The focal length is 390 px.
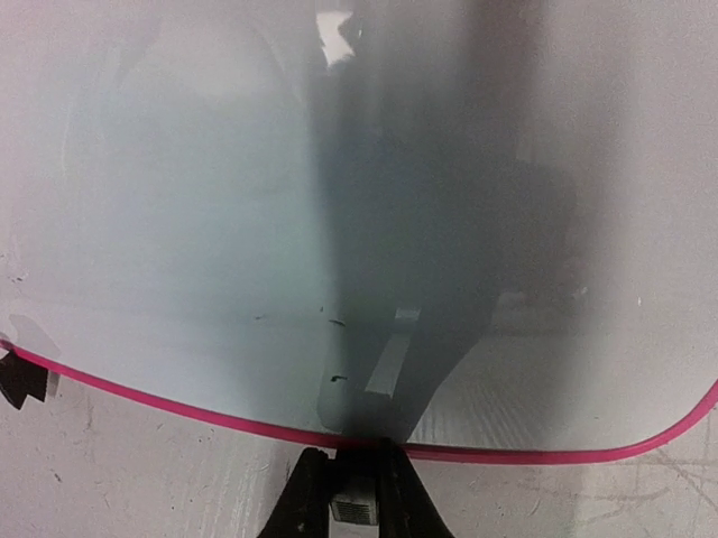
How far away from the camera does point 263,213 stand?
110 mm

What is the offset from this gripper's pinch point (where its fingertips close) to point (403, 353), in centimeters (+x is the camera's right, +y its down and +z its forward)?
(1.3, -2.7, 1.7)

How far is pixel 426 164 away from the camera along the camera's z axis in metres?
0.098

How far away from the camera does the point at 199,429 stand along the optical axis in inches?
5.15

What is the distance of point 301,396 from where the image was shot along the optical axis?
11.9cm

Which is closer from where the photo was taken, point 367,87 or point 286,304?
point 367,87

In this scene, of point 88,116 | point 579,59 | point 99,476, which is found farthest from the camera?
point 99,476

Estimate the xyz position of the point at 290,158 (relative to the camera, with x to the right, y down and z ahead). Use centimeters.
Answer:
(-1.7, -3.1, 10.3)

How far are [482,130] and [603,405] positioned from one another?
0.303ft

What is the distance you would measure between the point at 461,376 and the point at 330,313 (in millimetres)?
43

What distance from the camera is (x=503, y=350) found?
0.105m

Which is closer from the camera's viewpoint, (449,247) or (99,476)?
(449,247)

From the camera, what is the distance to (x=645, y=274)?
0.305 ft

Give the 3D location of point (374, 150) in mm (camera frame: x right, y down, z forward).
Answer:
(6, -31, 99)

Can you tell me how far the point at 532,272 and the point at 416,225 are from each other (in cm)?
3.6

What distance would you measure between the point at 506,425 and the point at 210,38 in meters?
0.144

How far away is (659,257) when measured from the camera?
9.1cm

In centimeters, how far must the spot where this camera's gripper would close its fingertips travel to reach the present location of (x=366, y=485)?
1.0

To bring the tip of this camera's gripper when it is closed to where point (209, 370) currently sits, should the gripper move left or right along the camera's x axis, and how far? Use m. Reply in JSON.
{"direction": "left", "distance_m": 0.052}

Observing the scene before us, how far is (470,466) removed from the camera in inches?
4.33

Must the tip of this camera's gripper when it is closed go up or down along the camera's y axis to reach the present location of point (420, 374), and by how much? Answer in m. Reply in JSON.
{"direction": "up", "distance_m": 0.020}

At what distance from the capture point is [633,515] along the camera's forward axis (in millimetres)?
93

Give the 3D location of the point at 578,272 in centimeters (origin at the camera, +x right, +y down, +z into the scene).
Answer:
(6.5, 0.1, 9.8)

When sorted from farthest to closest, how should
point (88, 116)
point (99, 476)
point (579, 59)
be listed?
1. point (99, 476)
2. point (88, 116)
3. point (579, 59)

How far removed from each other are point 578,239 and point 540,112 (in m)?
0.037

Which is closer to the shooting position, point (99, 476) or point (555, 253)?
point (555, 253)
